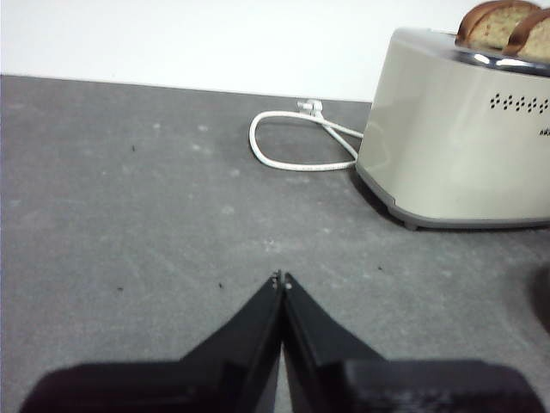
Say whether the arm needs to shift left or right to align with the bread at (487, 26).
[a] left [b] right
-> b
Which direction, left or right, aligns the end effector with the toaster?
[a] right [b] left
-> a
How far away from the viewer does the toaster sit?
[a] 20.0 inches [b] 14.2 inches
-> b
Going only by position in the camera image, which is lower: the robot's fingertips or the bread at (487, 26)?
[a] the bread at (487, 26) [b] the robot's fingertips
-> b
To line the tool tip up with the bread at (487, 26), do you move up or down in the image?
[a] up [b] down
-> a
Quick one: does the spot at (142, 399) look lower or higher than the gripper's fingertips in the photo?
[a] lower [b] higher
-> a
